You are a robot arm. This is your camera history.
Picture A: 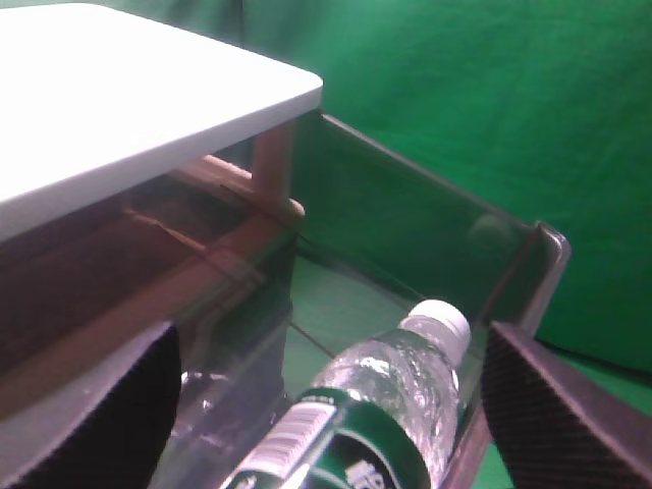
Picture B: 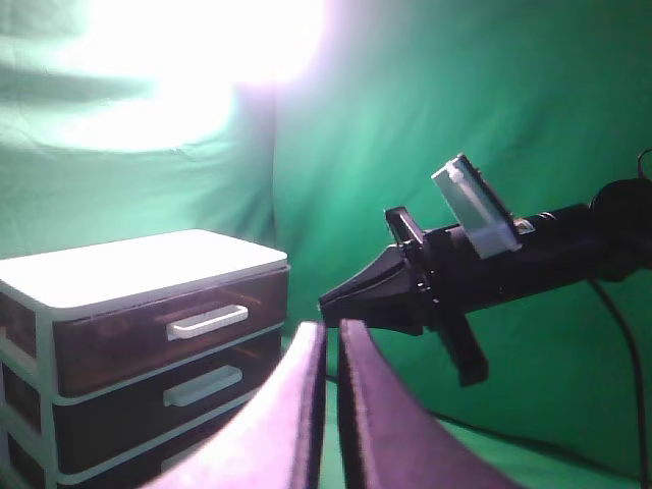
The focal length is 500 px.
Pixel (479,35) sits 70.6 cm from the camera.
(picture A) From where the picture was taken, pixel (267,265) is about 33.4 cm away.
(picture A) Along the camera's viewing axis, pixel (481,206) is 33.0 cm out.
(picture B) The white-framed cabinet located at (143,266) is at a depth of 65.9 cm.
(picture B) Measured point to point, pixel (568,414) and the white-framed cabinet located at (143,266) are 63.9 cm apart.
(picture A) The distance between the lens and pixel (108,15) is 39.3 cm.
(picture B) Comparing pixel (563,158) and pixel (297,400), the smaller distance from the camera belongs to pixel (297,400).
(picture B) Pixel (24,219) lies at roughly 68.3 cm from the camera.
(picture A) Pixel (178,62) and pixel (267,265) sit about 14.1 cm from each other.
